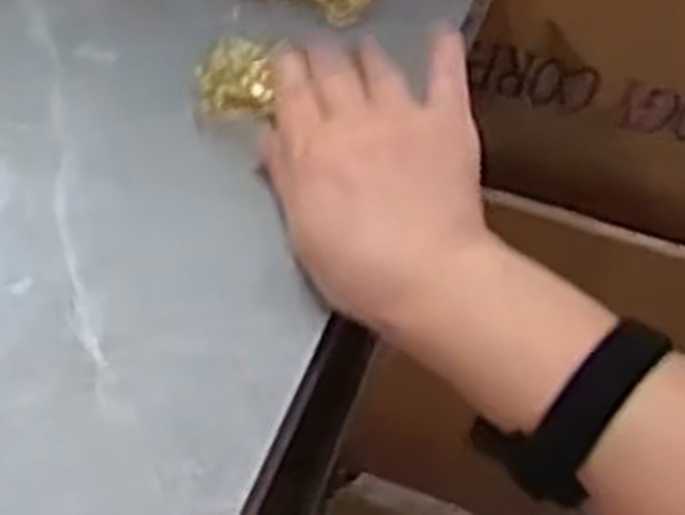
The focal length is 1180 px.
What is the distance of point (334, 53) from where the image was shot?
573mm

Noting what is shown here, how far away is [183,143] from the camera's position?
0.578 metres

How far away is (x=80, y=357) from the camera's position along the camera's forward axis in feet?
1.640

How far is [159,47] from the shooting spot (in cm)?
60.9

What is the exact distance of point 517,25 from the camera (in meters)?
0.732

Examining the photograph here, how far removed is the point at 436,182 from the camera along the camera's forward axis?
0.510 metres

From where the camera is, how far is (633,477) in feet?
1.441

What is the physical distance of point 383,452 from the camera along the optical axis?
0.978 m
